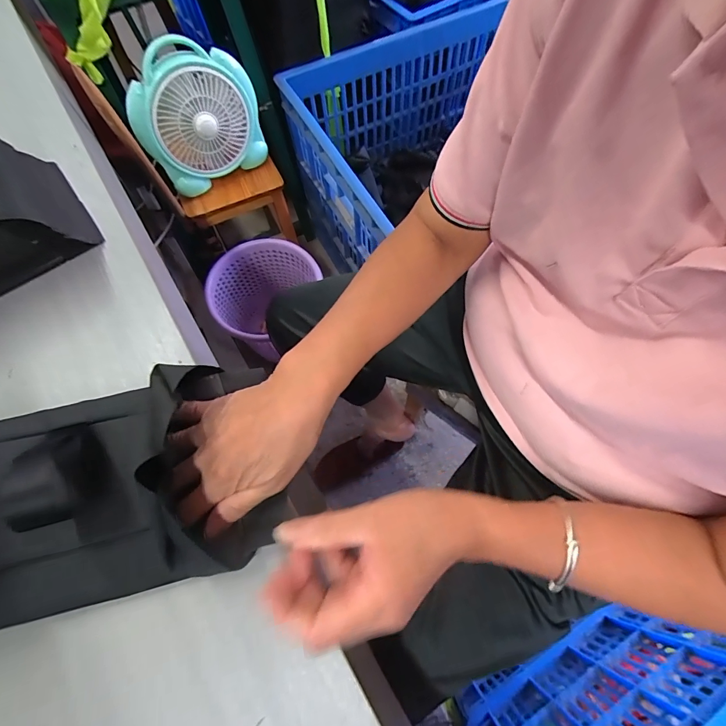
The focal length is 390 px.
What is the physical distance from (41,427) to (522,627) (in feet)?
1.434

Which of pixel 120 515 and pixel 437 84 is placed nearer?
pixel 120 515

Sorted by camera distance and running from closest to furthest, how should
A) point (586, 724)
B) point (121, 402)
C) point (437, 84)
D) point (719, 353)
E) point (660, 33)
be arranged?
point (660, 33) < point (719, 353) < point (121, 402) < point (586, 724) < point (437, 84)

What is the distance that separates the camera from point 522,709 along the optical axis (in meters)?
0.560

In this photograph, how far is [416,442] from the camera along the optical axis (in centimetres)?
104.2

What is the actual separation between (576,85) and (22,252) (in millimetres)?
463

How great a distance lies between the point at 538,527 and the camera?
271mm

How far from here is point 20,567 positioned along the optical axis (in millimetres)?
263

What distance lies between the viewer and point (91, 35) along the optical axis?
25.71 inches

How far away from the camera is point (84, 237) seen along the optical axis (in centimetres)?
39.0

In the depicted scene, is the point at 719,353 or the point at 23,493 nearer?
the point at 719,353

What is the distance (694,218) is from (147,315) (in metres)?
0.423

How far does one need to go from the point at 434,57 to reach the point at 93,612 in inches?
52.07

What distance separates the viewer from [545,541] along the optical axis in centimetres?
26.9

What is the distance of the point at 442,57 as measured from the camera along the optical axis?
1.062m

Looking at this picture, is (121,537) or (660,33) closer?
(660,33)

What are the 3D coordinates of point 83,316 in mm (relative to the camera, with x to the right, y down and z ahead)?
(-278, -47, 385)

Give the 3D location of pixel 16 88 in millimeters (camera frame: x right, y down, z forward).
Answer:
(-733, -582, 819)

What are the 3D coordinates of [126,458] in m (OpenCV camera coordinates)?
(-0.180, 0.073, 0.295)

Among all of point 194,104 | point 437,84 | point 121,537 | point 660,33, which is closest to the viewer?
point 660,33

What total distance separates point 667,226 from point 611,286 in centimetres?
5.1

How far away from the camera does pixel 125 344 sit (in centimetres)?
37.2

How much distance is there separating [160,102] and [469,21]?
2.788 feet
